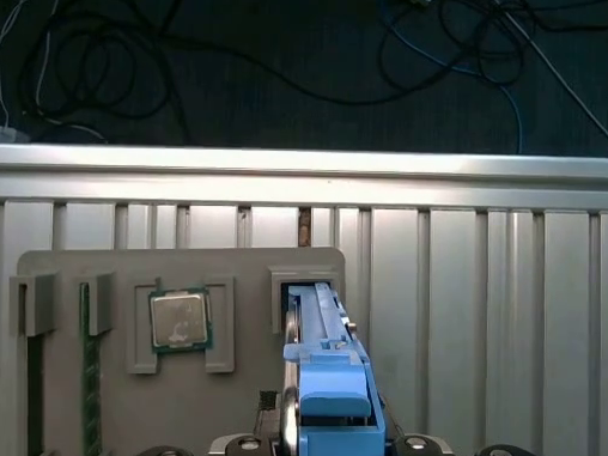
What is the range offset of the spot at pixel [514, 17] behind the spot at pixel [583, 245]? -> 0.897 m
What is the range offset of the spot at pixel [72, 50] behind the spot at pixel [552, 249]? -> 0.809 m
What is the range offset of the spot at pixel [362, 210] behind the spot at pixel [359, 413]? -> 0.203 m
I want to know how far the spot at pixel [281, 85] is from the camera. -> 1.162 m
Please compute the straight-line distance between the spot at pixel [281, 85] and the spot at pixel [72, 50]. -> 0.512 m
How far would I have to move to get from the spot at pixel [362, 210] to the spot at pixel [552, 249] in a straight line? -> 0.133 m
